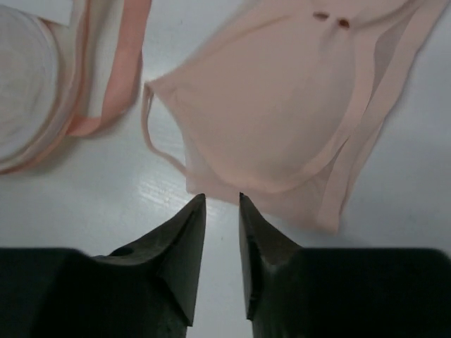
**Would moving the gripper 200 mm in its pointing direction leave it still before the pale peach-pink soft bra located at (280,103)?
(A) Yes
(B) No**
(B) No

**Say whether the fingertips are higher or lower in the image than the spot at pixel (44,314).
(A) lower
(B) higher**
(B) higher

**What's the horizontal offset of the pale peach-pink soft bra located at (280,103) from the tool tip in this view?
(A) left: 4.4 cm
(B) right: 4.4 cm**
(B) right: 4.4 cm

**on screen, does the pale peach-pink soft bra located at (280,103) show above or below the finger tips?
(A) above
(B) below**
(A) above

